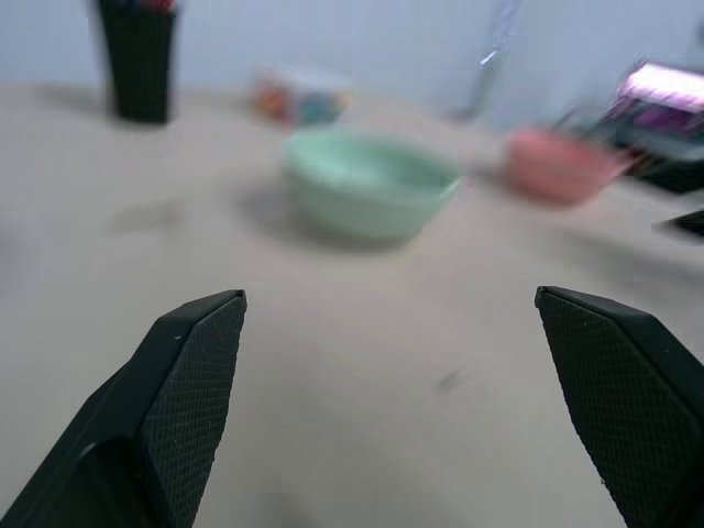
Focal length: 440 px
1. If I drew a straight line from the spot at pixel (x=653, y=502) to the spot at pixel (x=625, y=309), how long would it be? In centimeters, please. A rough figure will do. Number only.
3
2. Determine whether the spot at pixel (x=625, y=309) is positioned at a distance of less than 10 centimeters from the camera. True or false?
True
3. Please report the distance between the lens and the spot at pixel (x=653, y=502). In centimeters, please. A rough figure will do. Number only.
6
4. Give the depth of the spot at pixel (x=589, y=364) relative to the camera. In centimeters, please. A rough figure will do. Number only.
8
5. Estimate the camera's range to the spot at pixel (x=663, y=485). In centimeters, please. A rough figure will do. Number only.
6
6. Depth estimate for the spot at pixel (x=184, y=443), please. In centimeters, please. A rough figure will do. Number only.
7
